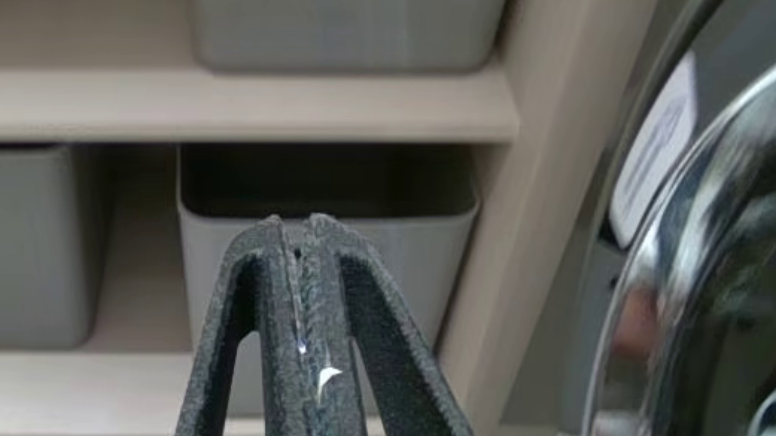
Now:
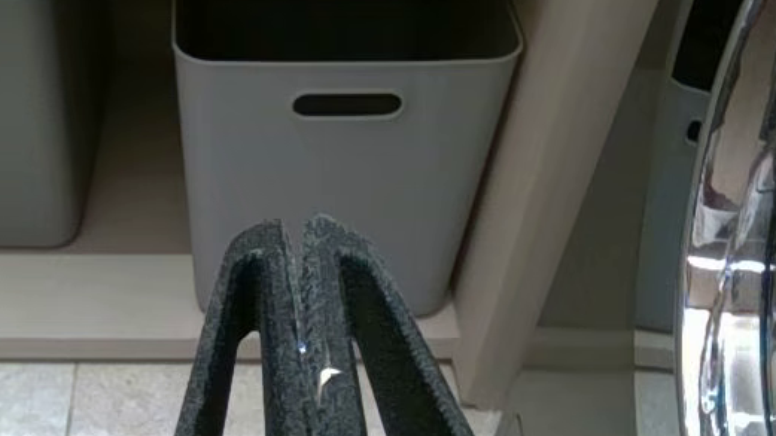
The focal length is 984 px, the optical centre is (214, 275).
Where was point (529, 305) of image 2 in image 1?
[488, 416]
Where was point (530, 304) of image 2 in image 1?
[489, 414]
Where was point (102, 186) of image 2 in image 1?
[111, 287]
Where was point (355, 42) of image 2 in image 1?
[337, 172]
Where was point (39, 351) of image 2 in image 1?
out of view
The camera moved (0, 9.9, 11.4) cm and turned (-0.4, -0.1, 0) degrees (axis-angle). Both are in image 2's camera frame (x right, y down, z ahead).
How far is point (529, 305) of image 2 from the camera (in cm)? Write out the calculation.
Same point in image 1: (488, 416)
Lens distortion: small
Corrected for the turn = (488, 416) rotated by (0.4, 0.1, 0) degrees = (490, 409)
Parallax in y = 409 − 305 = 104 px
Pixels from centre = 409 − 275 = 134 px
Depth = (focal length × move down − pixels from centre × move ahead) ÷ parallax = (984 × 9.9 − 134 × 11.4) ÷ 104 = (9741.6 − 1527.6) ÷ 104 = 8214 ÷ 104 = 79.0 cm
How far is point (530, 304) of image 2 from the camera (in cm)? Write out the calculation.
Same point in image 1: (489, 414)
Lens distortion: small
Corrected for the turn = (489, 414) rotated by (0.4, 0.1, 0) degrees = (491, 407)
Parallax in y = 407 − 304 = 103 px
Pixels from centre = 407 − 275 = 132 px
Depth = (focal length × move down − pixels from centre × move ahead) ÷ parallax = (984 × 9.9 − 132 × 11.4) ÷ 103 = (9741.6 − 1504.8) ÷ 103 = 8236.8 ÷ 103 = 80.0 cm
